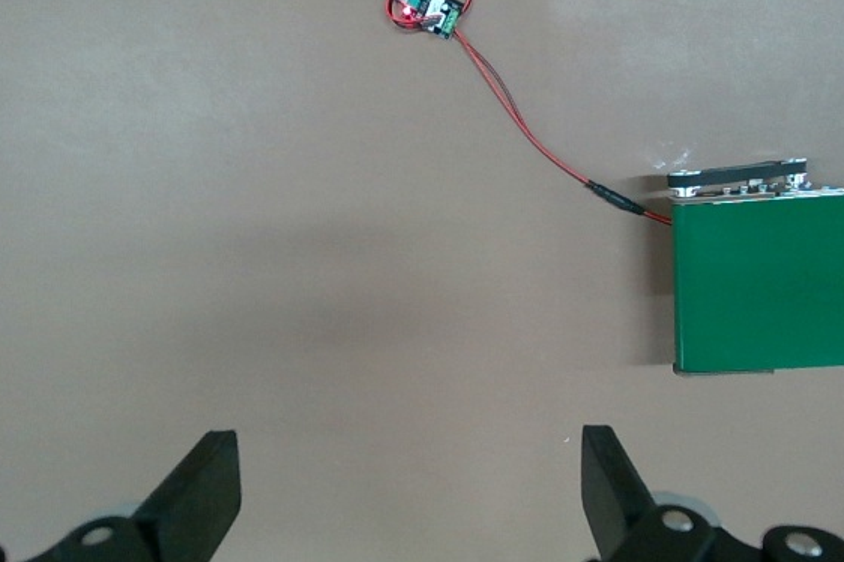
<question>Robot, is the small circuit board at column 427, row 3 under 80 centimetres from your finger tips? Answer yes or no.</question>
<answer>Yes</answer>
